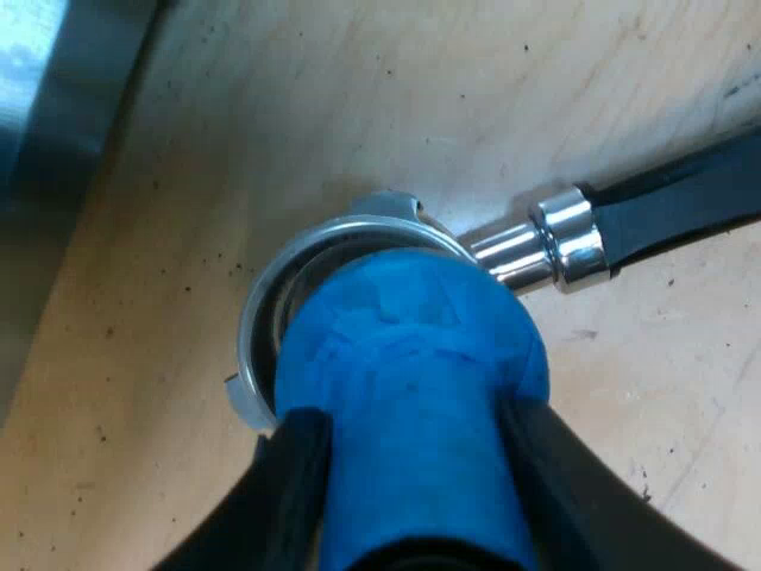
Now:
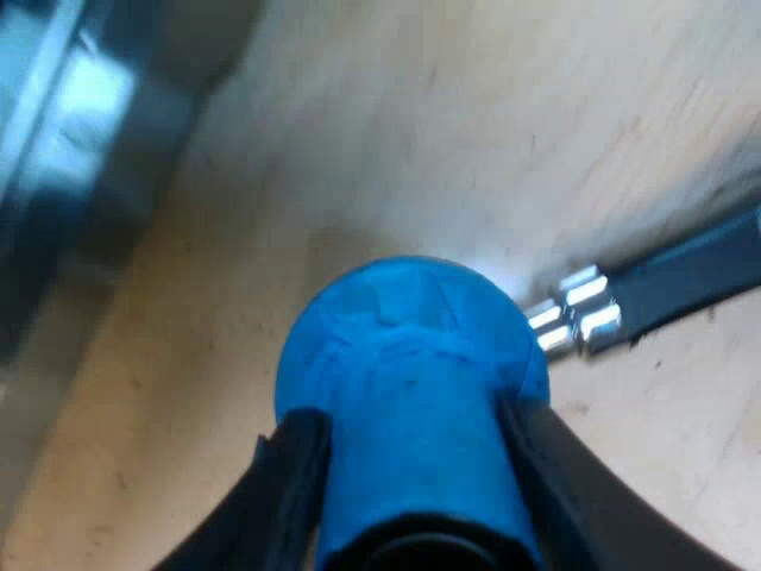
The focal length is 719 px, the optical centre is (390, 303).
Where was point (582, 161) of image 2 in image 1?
[580, 67]
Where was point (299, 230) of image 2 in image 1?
[273, 157]
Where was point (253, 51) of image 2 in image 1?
out of view
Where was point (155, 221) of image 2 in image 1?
[115, 155]
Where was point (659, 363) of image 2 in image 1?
[672, 281]
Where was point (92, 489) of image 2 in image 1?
[71, 444]
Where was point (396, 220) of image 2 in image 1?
[379, 142]
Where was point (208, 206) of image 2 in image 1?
[173, 135]
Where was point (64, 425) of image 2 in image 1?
[36, 378]
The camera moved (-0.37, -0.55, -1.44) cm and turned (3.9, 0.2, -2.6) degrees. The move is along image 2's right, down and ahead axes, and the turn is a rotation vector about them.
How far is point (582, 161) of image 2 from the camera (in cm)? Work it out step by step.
Same point in image 1: (580, 67)
Lens distortion: small
Without the rotation = (580, 67) rotated by (-3.9, -0.2, 2.6) degrees = (583, 129)
Shift in y = 129 - 161 = -32 px
Pixels from centre = 129 - 303 = -174 px
Depth = (focal length · move down - pixels from centre · move ahead) / shift = (719 · (-0.55) - (-174) · (-1.44)) / (-32) = (-395.45 - 250.56) / (-32) = -646.01 / (-32) = 20.2 cm
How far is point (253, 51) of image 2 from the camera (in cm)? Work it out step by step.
Same point in image 1: out of view, so can't triangulate
Depth by eye ≈ 20.1 cm
